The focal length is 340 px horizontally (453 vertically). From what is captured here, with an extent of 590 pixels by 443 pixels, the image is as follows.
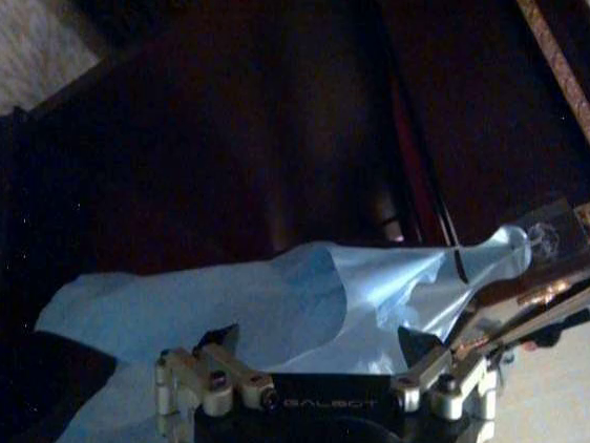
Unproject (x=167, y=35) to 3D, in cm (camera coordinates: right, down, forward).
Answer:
(-19.9, -21.8, 53.4)

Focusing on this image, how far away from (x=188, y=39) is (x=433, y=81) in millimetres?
362

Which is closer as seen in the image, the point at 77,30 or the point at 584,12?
the point at 584,12

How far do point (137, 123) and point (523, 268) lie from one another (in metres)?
0.54

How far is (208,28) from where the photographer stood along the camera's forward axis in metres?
0.52

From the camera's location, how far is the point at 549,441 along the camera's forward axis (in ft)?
7.11

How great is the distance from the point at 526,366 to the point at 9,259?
9.142ft

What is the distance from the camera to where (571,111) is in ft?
1.03

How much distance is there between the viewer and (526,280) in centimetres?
29.8

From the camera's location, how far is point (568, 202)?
0.986ft

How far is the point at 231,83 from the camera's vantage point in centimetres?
51.1

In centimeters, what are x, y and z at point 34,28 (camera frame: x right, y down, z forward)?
(-56.7, -31.4, 75.0)

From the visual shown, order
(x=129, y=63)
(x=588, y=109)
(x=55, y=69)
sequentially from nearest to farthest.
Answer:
(x=588, y=109)
(x=129, y=63)
(x=55, y=69)

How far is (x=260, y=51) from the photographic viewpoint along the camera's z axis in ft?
1.63

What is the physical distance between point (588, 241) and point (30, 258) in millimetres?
686

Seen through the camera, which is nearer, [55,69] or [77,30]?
[55,69]

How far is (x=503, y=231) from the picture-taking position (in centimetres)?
30.0
